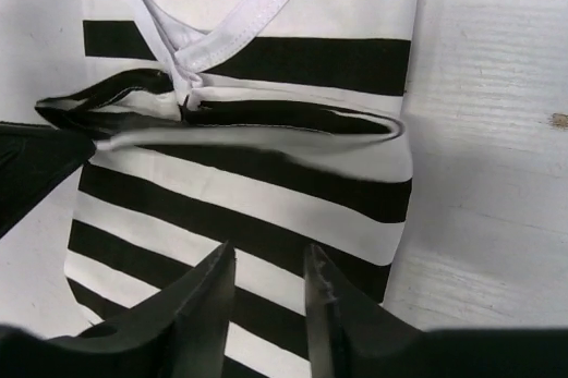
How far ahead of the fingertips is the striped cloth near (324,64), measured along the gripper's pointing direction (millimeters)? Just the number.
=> 78
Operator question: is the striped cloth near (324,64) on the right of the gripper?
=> yep
